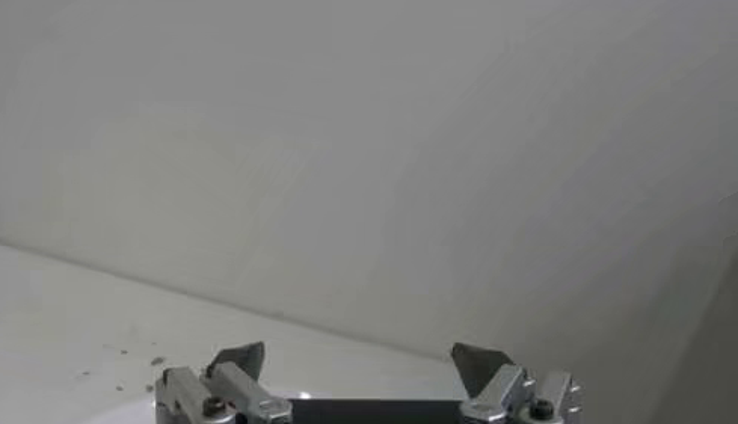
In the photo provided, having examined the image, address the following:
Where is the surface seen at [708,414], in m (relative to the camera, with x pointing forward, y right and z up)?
(0.595, 0.400, -0.239)

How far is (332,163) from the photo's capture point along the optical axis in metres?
0.544

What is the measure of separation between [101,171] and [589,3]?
54.2 centimetres

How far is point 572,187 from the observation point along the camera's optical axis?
55.1 centimetres

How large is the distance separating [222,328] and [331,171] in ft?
0.665

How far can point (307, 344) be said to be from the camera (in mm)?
527

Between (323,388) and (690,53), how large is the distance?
19.28 inches

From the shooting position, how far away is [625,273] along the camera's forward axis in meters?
0.568

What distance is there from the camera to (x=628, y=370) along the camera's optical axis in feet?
1.933

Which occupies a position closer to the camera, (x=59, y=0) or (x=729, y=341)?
(x=59, y=0)

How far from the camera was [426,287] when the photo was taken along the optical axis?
570mm

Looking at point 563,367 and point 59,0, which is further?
point 563,367

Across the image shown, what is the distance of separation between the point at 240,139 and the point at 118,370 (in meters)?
0.271

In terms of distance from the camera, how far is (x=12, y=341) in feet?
1.191

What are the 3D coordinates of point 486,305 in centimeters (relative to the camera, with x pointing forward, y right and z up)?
(57.4, 13.4, -10.8)

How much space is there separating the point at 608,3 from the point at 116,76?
0.512 meters

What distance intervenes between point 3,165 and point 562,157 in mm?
619

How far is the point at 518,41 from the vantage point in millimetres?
522

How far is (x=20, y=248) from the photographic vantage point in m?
0.552

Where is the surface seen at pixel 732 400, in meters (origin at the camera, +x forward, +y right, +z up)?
(0.591, 0.423, -0.220)
